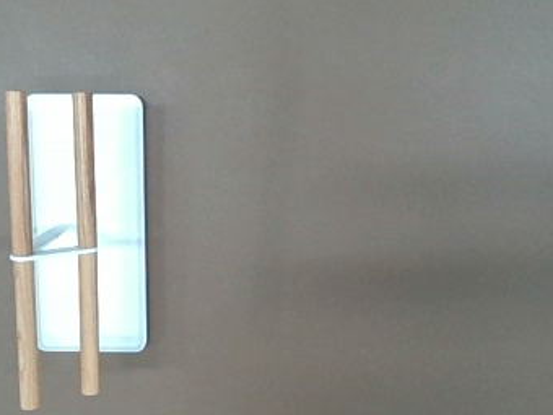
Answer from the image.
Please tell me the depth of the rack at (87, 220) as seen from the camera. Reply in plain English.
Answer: The rack at (87, 220) lies at roughly 472 millimeters from the camera.
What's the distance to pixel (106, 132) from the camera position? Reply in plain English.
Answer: The depth of pixel (106, 132) is 561 millimeters.
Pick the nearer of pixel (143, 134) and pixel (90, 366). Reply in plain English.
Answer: Of pixel (143, 134) and pixel (90, 366), the lower depth value goes to pixel (90, 366).
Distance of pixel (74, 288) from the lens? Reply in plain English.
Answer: The z-distance from the camera to pixel (74, 288) is 576 millimeters.
